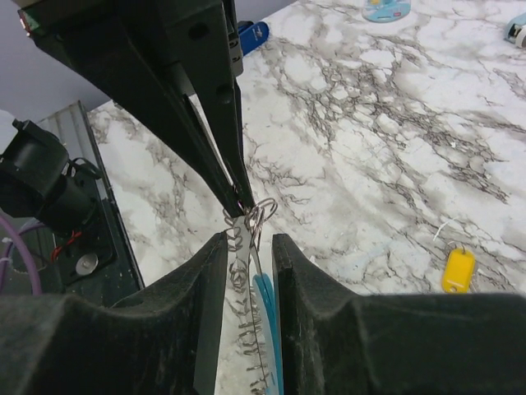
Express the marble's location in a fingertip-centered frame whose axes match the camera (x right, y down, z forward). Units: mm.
(166, -109, 272)
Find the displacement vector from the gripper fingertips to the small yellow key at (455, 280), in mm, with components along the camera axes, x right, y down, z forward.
(185, 57, 149)
